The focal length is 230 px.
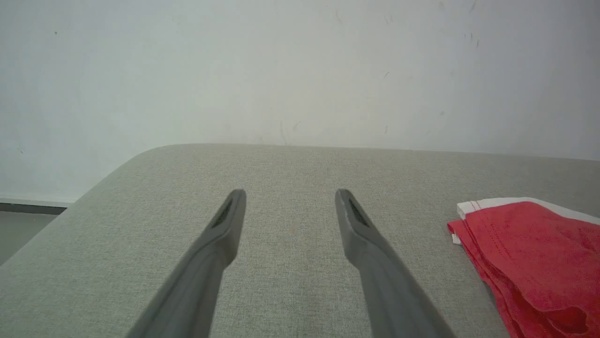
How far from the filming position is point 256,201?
0.289 meters

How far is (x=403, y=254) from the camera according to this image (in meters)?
0.216

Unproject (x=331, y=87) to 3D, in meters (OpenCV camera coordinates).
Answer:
(0.077, -0.176, 0.533)

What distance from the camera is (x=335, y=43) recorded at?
0.482m

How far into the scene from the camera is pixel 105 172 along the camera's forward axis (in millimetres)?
719

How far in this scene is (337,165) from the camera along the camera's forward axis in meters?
0.364

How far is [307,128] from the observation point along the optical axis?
592 millimetres

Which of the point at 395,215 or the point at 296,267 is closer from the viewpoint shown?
the point at 296,267

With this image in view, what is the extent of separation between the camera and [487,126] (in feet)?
1.841

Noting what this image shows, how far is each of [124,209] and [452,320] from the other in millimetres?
364

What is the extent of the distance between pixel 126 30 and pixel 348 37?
48.6 centimetres

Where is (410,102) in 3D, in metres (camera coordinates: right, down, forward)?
(0.266, -0.145, 0.540)

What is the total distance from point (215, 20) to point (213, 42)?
4.3 cm

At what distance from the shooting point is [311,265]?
210 mm

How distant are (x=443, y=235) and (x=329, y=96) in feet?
1.292

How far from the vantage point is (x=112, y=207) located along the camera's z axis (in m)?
0.295

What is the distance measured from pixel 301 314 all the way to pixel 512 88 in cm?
66.0

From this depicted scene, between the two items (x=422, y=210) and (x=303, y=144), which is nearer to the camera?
(x=422, y=210)

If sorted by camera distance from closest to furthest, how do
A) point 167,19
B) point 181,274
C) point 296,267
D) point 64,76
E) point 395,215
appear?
point 181,274, point 296,267, point 395,215, point 167,19, point 64,76

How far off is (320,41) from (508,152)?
22.49 inches

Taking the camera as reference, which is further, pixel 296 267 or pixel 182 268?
pixel 296 267

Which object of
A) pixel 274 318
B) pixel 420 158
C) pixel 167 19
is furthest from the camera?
pixel 167 19

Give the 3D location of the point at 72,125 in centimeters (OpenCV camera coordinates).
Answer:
(-64.1, -11.0, 63.1)
